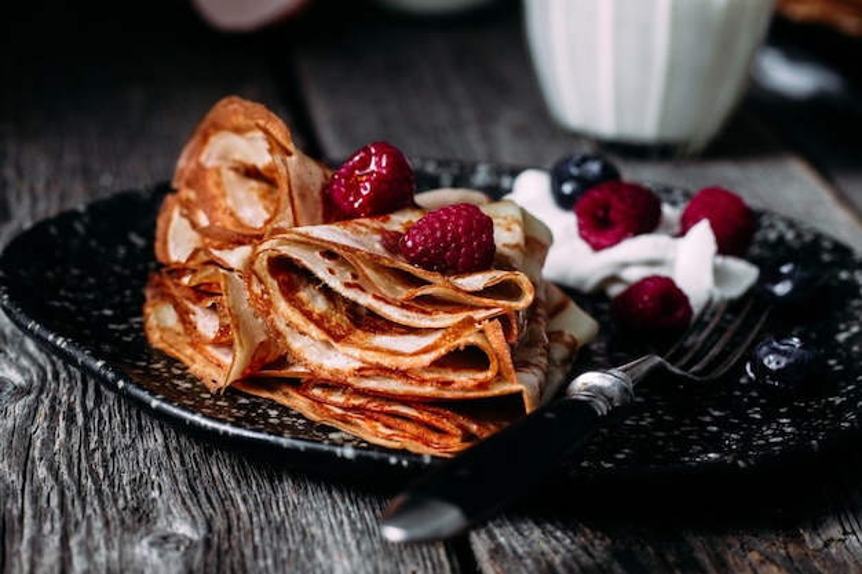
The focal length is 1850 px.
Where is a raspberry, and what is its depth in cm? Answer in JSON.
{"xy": [450, 240], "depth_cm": 46.0}
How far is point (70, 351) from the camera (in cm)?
46.7
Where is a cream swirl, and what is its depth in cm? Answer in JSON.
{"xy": [632, 252], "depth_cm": 55.8}
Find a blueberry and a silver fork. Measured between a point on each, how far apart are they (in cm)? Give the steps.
Blueberry: at (784, 364), depth ≈ 47.7 cm
Silver fork: at (559, 428), depth ≈ 40.9 cm
Gap across the image ≈ 6.4 cm
Depth gap = 47.7 - 40.9 = 6.8 cm
Distance = sqrt(gap across the image^2 + depth gap^2) = sqrt(6.4^2 + 6.8^2) = 9.3 cm
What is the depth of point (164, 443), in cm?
46.6
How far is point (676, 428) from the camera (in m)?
0.462
